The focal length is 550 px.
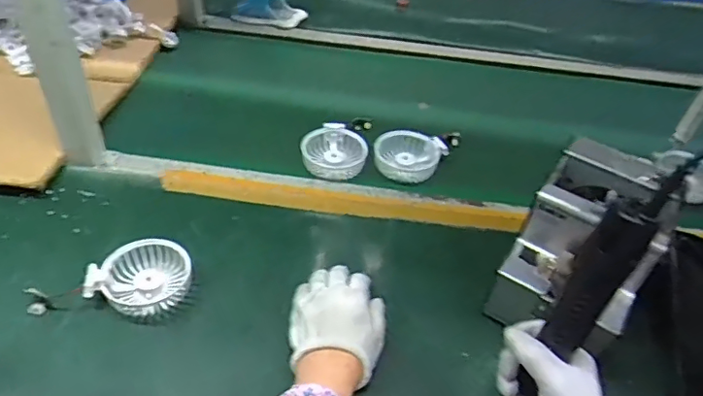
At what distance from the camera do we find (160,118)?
90.4 centimetres

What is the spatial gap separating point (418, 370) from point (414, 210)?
0.730 ft

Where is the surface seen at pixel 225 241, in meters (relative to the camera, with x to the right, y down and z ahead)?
(-0.149, 0.051, 0.649)

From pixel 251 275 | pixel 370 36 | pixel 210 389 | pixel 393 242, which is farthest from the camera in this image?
pixel 370 36

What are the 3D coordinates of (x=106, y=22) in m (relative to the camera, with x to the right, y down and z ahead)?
(-0.409, -0.292, 0.913)

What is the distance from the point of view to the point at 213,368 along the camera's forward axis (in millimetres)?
541

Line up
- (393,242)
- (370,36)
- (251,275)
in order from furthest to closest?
(370,36)
(393,242)
(251,275)

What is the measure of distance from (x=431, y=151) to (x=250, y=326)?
33.6cm

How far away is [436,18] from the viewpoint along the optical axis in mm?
1237

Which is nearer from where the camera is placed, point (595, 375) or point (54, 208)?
point (595, 375)

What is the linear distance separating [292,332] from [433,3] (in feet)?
2.940

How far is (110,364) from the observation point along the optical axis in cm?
54.0

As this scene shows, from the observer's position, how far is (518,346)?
1.513 ft

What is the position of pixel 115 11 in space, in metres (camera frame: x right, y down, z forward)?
(-0.396, -0.313, 0.916)

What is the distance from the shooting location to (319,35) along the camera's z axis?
1006 mm

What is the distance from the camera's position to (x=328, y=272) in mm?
586

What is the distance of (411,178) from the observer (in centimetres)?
72.4

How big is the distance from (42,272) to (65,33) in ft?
0.867

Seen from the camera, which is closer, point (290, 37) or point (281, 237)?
point (281, 237)

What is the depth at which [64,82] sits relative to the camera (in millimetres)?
629

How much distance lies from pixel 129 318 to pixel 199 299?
72 millimetres

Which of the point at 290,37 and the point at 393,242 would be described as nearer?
the point at 393,242

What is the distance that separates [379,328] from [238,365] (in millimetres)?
144
